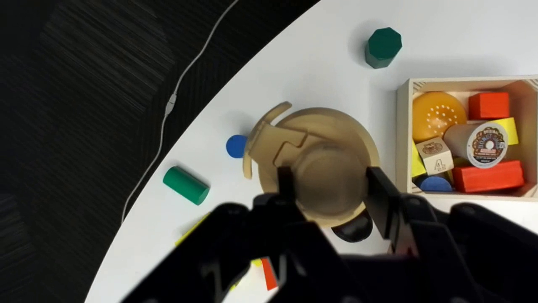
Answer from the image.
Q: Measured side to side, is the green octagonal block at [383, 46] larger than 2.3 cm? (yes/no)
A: yes
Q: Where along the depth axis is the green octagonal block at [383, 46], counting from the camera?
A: 36.3 cm
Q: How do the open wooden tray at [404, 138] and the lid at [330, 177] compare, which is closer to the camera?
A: the lid
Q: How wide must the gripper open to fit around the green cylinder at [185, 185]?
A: 3.2 cm
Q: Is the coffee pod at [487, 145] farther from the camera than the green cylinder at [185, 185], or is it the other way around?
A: the green cylinder
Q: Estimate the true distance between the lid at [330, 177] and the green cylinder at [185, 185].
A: 29.2 cm
